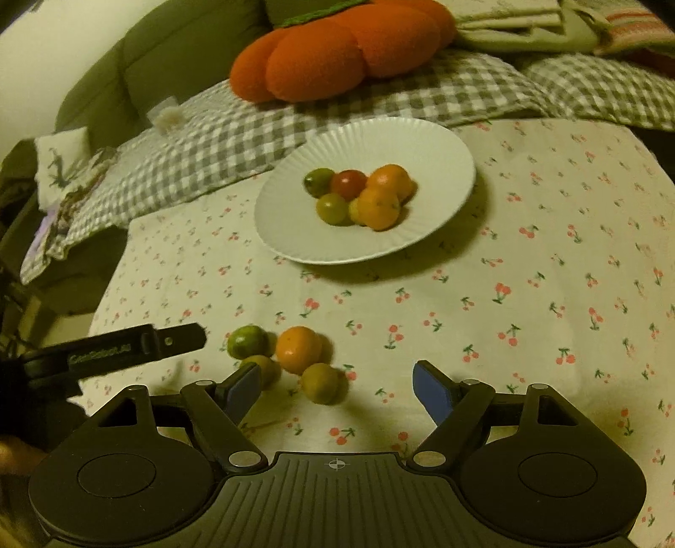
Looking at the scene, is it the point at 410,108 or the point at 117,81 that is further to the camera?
the point at 117,81

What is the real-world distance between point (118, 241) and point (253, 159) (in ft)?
1.281

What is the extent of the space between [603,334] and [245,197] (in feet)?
1.367

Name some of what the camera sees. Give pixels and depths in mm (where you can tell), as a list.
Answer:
- small yellow-green fruit [265,368]
- green sofa [168,72]: 712 mm

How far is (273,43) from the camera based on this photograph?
330mm

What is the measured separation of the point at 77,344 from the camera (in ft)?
0.384

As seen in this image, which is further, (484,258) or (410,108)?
(410,108)

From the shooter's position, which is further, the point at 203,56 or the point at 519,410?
the point at 203,56

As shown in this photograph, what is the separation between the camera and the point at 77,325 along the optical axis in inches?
39.71

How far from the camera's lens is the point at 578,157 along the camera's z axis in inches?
9.57

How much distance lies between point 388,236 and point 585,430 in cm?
20.1

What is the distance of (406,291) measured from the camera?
23.4cm

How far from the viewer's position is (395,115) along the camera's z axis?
0.335 m

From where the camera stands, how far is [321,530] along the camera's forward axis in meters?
0.039

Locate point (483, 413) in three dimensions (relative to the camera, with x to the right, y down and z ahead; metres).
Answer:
(0.038, 0.032, 0.072)

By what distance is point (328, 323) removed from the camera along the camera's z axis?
244 mm

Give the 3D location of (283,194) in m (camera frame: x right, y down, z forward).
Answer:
(-0.057, -0.101, 0.314)

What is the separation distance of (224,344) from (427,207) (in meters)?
0.213
